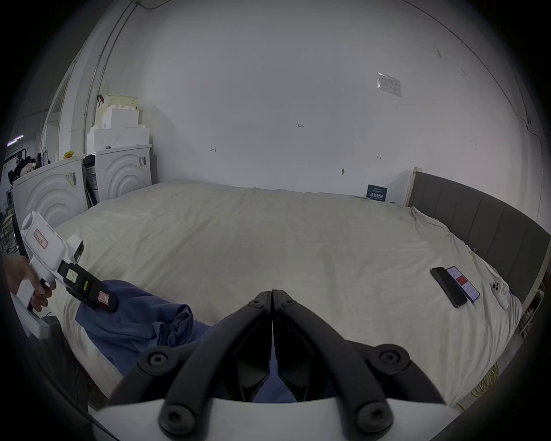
Report the depth value at point (x=153, y=293). No need to be exact.
=> around 24 cm
Depth to point (x=353, y=210), please. No need to be exact.
=> around 77 cm
What's the range from the camera to point (x=180, y=154)? No need to be exact.
=> around 116 cm
How far off is point (x=303, y=291) from whoever took this picture? No need to be exact.
=> around 30 cm
How far back from the lens is point (x=403, y=228)? No need to be exact.
=> around 59 cm
I want to know how far point (x=302, y=261) is from the camera. No need to be exact.
=> around 39 cm
Estimate the distance between the camera and point (x=219, y=142). No need to be exact.
=> around 110 cm
